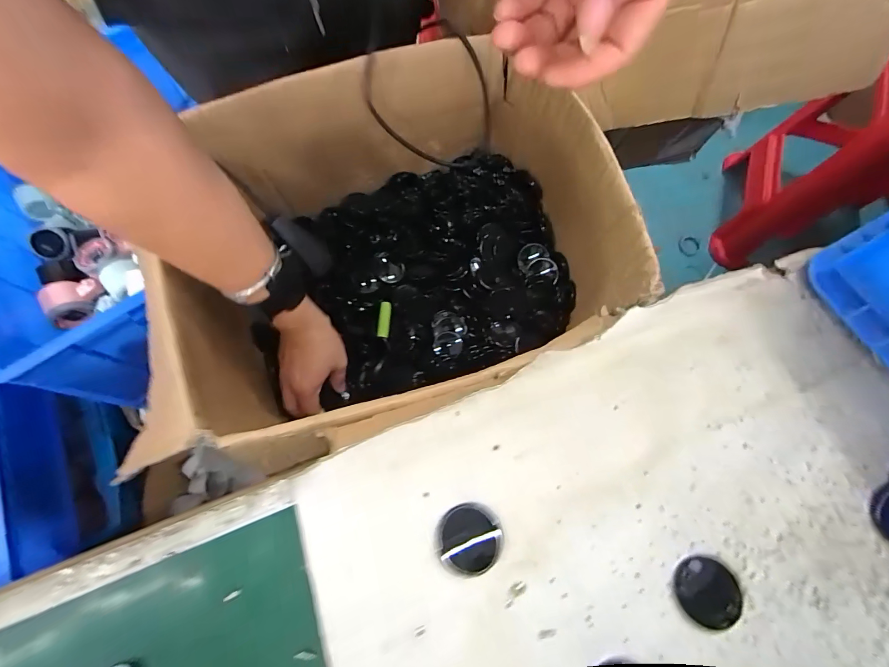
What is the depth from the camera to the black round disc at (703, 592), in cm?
22.5
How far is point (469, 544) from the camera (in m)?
0.223
